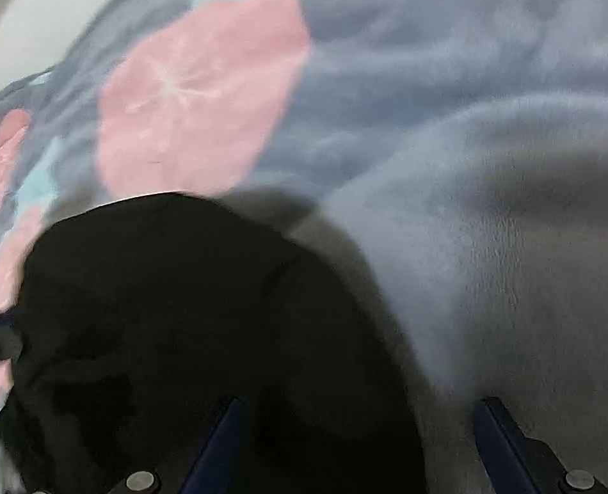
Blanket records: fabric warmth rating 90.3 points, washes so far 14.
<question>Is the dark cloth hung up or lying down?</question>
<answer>Lying down</answer>
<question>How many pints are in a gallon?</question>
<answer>Eight pints</answer>
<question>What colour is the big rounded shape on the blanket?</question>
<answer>Pink</answer>
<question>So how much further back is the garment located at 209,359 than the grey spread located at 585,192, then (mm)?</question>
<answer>Just about 47 millimetres.</answer>
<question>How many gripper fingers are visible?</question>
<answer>Two</answer>
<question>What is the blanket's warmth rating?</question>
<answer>The blanket's warmth rating is 90.3 points.</answer>
